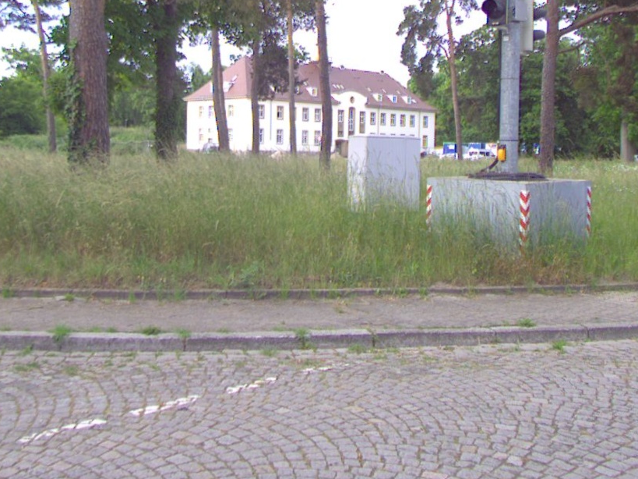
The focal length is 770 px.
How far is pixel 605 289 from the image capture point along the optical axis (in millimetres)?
8605

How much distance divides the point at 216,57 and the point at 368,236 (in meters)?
48.3

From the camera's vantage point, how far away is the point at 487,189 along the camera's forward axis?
340 inches

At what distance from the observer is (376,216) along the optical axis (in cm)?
912

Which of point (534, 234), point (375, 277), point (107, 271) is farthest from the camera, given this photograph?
point (534, 234)

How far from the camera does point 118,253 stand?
26.0 feet

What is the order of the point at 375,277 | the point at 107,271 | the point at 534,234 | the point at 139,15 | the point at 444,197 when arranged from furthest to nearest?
the point at 139,15, the point at 444,197, the point at 534,234, the point at 375,277, the point at 107,271

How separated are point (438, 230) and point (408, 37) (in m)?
66.5

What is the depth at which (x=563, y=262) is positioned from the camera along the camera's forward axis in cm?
870

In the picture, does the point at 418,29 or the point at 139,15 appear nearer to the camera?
the point at 139,15

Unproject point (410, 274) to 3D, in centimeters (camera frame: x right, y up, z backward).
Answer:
(94, -34, -825)

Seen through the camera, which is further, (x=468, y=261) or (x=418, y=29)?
(x=418, y=29)

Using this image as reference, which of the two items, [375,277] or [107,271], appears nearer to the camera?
[107,271]

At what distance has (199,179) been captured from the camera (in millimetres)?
9536

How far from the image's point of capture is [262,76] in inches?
2375

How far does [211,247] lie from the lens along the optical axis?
26.9ft

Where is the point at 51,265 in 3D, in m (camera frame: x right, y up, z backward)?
(-2.70, -0.25, -7.67)

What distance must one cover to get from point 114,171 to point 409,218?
363cm

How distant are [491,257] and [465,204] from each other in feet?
2.41

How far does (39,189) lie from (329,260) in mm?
3855

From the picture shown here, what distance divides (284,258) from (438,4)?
68396 millimetres

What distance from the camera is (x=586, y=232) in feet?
30.0

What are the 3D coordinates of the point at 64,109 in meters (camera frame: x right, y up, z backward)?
(-4.12, 2.00, -12.07)
